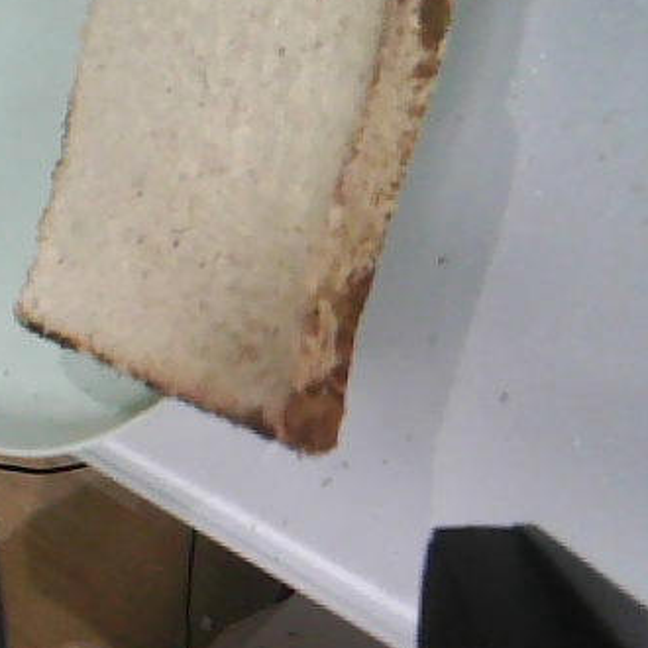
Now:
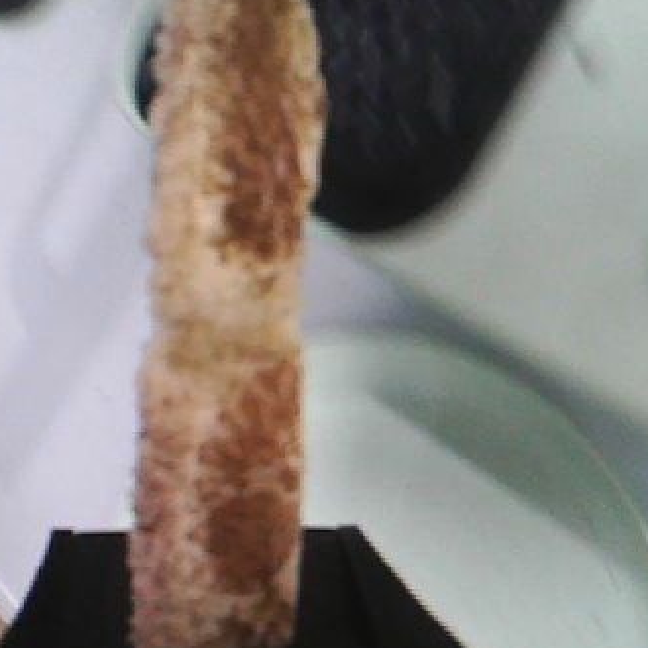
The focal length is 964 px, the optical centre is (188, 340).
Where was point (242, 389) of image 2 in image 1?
moved
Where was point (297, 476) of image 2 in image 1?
moved
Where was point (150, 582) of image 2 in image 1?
moved
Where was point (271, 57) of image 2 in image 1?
moved
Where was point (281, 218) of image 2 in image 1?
moved
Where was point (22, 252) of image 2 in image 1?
out of view
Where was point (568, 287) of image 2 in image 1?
out of view
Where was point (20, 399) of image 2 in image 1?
out of view
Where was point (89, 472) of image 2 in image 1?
out of view
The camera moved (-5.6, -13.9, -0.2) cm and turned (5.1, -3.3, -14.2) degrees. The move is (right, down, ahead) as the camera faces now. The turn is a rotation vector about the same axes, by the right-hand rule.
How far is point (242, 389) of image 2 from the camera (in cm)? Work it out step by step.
Match in image 1: it moved, so can't triangulate
Depth by eye ≈ 7.8 cm
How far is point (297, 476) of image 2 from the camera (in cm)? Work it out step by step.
Match in image 1: it moved, so can't triangulate
Depth by eye ≈ 8.2 cm
